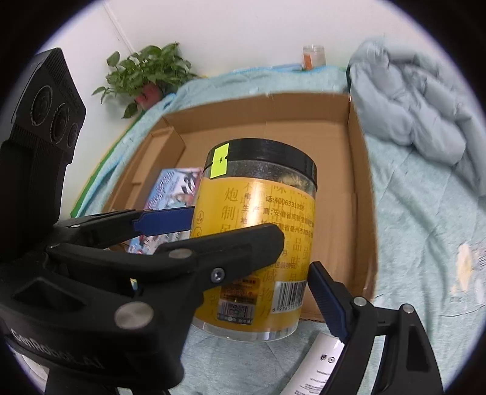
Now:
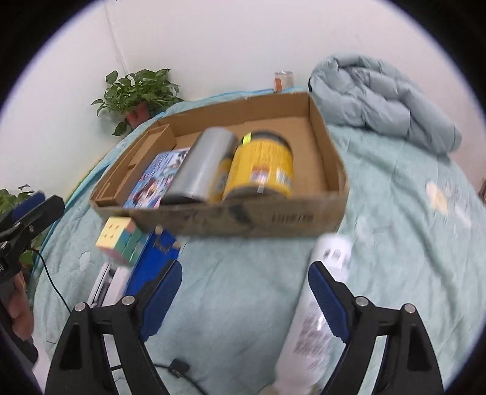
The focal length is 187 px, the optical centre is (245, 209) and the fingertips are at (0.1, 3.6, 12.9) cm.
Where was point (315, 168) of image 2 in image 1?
[346, 219]
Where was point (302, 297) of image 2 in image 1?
[296, 375]
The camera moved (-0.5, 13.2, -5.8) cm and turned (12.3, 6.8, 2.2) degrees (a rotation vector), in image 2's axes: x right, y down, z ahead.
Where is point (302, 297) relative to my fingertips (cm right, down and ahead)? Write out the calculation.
Match in image 1: (296, 375)
Lens distortion: too large to triangulate
Estimated depth ~ 15.3 cm
Right of the camera ~ 5.3 cm
Down from the camera ~ 8.1 cm
From the fingertips = (right, down, depth) - fingertips = (5.3, 8.1, 15.3) - (0.1, 3.6, 12.9) = (5.2, 4.5, 2.4) cm
Would closing now pinch that exact spot? no
